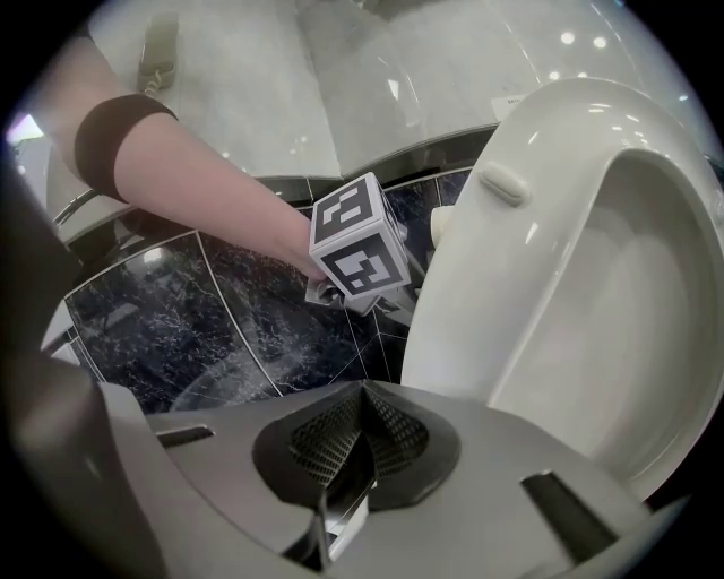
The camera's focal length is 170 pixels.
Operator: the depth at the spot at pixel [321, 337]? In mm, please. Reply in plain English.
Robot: The spot at pixel [321, 337] sits 383 millimetres from the camera.
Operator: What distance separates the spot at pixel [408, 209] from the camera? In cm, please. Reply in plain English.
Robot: The depth of the spot at pixel [408, 209] is 32.8 centimetres.
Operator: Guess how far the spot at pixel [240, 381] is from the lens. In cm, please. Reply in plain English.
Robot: From where the picture was taken, the spot at pixel [240, 381] is about 23.9 centimetres away.
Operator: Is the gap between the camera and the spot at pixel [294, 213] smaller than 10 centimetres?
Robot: no
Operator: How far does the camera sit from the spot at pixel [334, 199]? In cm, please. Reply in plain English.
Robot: Looking through the camera, the spot at pixel [334, 199] is about 15.5 centimetres away.
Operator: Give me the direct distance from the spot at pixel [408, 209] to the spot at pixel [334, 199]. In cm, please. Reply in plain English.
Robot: Measured point to point, the spot at pixel [408, 209] and the spot at pixel [334, 199] are 22.6 centimetres apart.
